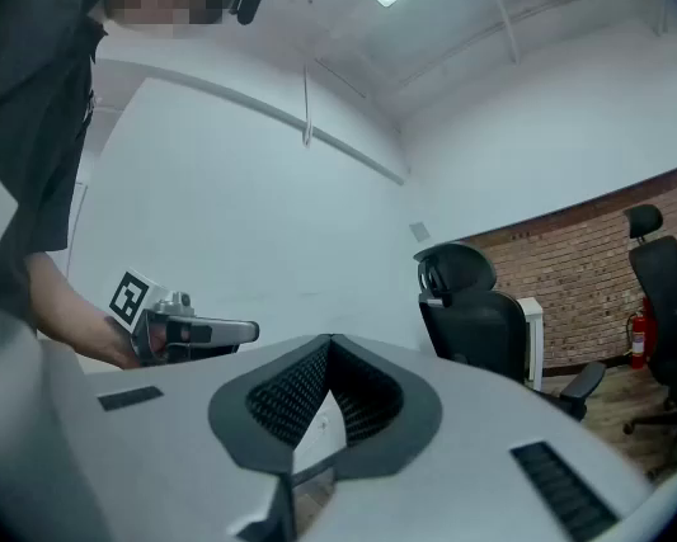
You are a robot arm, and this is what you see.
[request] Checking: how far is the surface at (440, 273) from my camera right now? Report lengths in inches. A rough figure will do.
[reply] 24
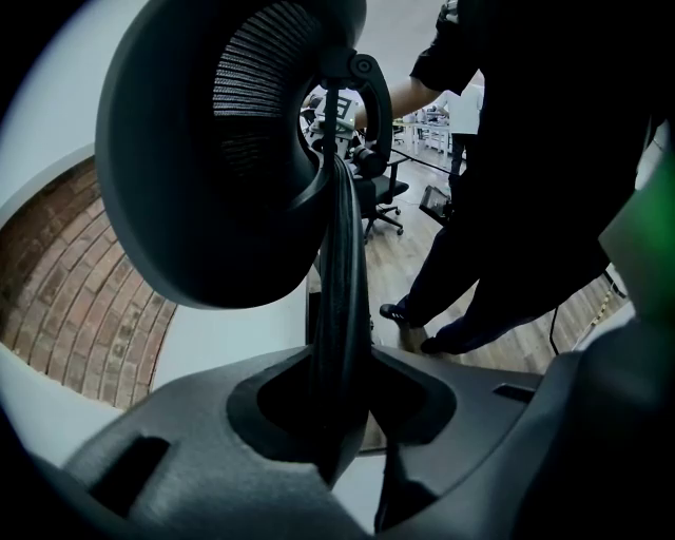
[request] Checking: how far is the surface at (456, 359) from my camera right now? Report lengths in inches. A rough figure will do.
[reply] 30
